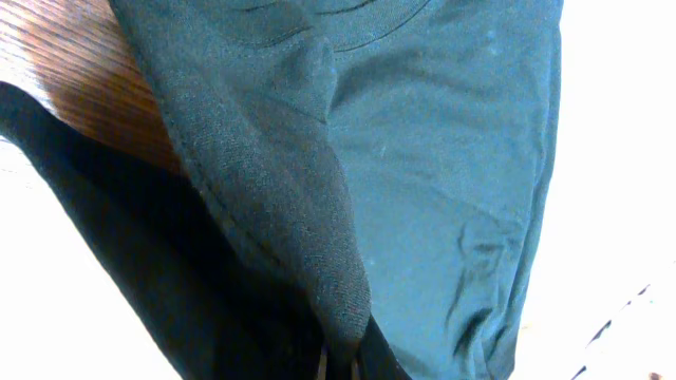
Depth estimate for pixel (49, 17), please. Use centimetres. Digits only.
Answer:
13.1
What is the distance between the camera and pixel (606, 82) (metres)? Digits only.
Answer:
0.318
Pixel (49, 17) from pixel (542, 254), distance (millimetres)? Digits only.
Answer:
468
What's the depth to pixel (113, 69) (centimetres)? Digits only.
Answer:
14.7
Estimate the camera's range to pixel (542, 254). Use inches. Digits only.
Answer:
15.9
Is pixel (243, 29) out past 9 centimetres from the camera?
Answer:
Yes
